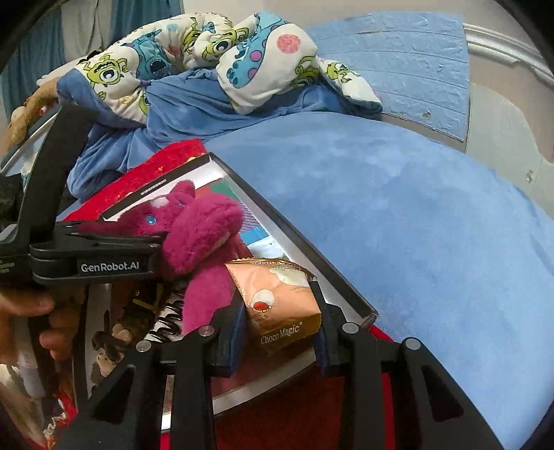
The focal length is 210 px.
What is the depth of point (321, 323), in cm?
8.2
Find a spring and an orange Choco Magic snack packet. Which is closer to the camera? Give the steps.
Spring: pixel (166, 330), depth ≈ 12.8 cm
Orange Choco Magic snack packet: pixel (274, 288), depth ≈ 9.4 cm
Compare the depths: 9.4 < 12.8
Answer: orange Choco Magic snack packet
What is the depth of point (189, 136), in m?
0.585
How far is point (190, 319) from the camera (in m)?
0.105
